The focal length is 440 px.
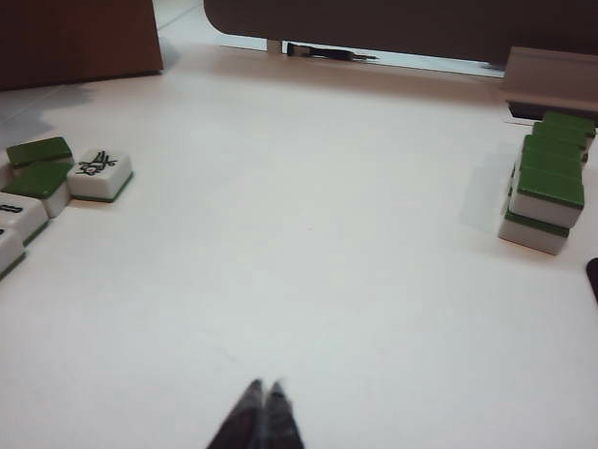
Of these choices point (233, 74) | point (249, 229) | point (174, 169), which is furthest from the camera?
point (233, 74)

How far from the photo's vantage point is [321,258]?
30.7cm

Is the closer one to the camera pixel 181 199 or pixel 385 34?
pixel 181 199

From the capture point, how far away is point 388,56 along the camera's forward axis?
667 mm

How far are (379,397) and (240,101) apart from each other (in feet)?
1.279

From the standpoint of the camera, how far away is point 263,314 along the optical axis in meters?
0.265

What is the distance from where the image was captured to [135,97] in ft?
1.677

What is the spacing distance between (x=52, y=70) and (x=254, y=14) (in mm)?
275

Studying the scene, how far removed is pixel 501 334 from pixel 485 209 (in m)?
0.134

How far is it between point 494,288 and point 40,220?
0.315 metres

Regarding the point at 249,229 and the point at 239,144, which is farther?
the point at 239,144

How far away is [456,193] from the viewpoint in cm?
38.3

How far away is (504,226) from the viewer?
1.078 ft

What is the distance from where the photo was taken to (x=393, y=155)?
16.98 inches

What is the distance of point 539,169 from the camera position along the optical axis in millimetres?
332

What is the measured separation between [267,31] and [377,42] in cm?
15.9

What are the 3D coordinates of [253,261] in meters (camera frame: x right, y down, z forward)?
(-0.031, 0.026, 0.302)

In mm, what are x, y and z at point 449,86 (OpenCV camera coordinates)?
(202, -185, 587)

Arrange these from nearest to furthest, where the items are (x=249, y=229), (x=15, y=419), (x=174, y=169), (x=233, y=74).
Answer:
(x=15, y=419)
(x=249, y=229)
(x=174, y=169)
(x=233, y=74)

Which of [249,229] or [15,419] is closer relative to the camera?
[15,419]

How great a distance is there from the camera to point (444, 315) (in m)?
0.271

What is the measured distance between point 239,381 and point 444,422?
0.345ft

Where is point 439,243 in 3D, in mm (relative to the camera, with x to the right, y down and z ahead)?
(105, 14, 327)
